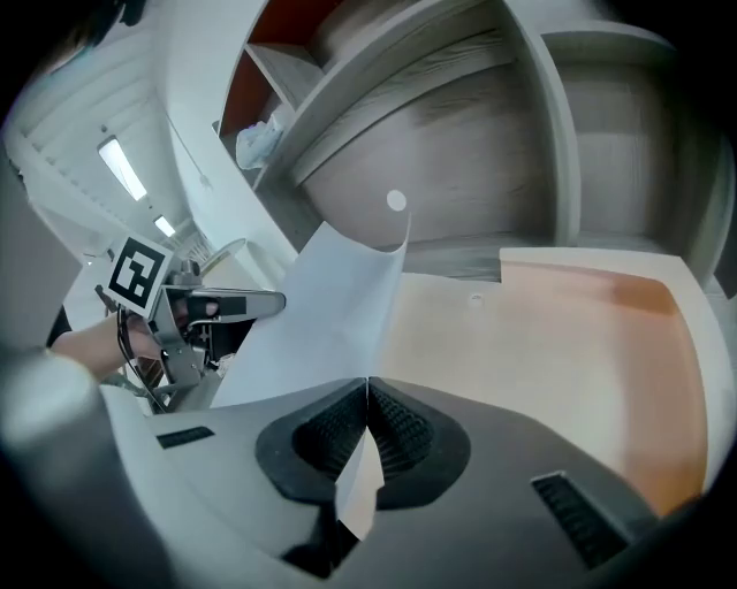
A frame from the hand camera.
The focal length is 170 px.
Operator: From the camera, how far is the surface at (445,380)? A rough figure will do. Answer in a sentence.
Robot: The distance between the camera and the surface at (445,380) comes out to 0.16 m.
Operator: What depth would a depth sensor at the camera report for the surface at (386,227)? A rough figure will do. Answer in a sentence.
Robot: As far as I can tell, the surface at (386,227) is 0.44 m from the camera.
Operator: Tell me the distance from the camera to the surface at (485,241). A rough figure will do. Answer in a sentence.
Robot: The estimated depth of the surface at (485,241) from the camera is 0.29 m.
